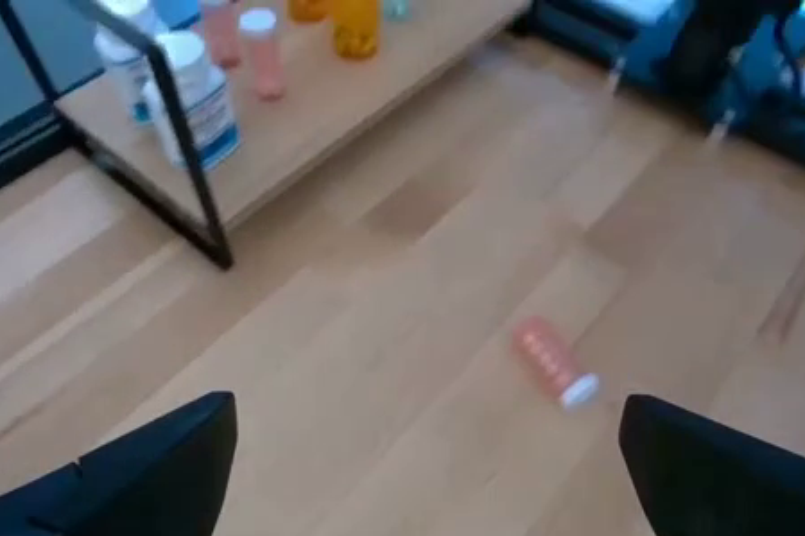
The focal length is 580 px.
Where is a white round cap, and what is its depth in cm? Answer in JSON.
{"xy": [581, 391], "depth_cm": 37.9}
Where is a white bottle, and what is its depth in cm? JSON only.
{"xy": [199, 77], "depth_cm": 37.1}
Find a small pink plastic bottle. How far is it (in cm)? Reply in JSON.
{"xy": [223, 33], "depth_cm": 46.6}
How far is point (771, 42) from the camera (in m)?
0.507
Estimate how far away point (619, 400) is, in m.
0.384
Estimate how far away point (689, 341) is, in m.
0.408
